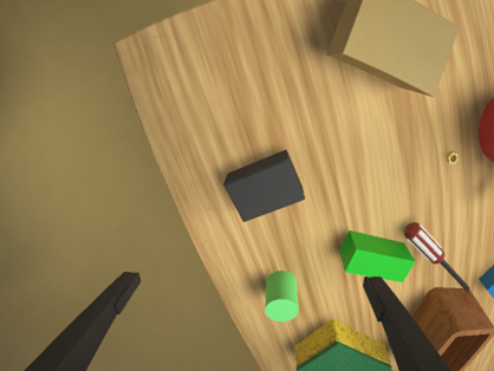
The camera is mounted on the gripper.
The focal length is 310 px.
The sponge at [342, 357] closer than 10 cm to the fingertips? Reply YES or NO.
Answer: NO
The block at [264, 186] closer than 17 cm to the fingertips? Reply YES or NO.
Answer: YES
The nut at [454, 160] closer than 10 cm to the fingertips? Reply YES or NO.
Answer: NO
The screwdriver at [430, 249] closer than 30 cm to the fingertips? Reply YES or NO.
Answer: YES
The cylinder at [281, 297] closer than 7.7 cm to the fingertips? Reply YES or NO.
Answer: NO
